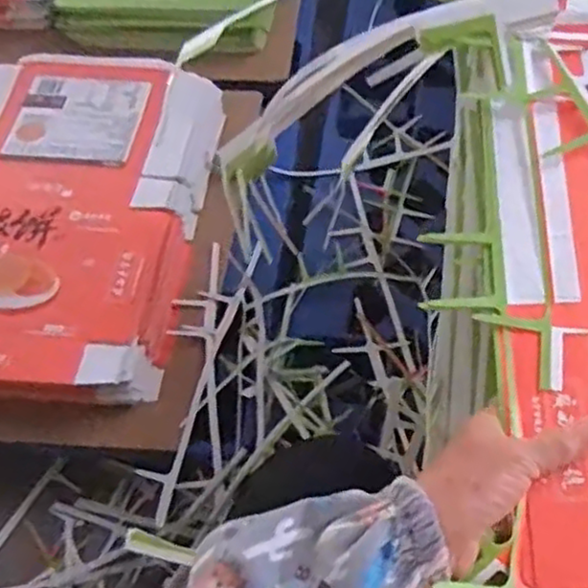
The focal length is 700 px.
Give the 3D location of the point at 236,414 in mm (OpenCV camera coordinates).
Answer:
(-63, 138, 827)

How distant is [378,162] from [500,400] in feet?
2.087

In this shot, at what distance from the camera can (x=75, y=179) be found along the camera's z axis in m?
0.926

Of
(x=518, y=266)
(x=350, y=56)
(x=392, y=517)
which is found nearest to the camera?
(x=392, y=517)

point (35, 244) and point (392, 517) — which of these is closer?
point (392, 517)

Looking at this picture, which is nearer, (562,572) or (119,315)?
(562,572)

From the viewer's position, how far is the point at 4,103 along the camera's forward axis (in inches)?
40.10

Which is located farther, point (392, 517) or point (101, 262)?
point (101, 262)

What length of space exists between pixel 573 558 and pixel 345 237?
1.973ft

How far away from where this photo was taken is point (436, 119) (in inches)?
41.11

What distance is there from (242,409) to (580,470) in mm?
492

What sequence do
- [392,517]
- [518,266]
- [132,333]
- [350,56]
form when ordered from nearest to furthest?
[392,517]
[518,266]
[350,56]
[132,333]

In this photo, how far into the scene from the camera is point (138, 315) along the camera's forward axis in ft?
2.696

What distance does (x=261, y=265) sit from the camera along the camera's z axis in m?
0.930

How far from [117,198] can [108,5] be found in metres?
0.407

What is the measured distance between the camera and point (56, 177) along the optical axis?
0.931 m

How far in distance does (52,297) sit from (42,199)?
0.135m

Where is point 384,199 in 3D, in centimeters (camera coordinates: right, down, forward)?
(12.8, -13.1, 97.0)

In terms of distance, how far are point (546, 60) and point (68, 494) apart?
0.800 m

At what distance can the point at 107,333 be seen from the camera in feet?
2.656

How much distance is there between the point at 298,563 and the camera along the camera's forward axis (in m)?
0.357

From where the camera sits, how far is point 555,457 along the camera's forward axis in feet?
1.237

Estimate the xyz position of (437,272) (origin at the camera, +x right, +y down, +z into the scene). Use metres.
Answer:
(0.178, -0.027, 0.853)
